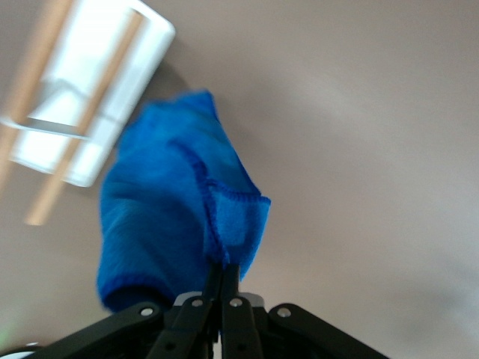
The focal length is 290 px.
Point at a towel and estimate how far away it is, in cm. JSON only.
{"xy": [183, 209], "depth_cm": 17.8}
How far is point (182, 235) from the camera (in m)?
0.17
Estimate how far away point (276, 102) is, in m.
0.40
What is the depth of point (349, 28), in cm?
36.9
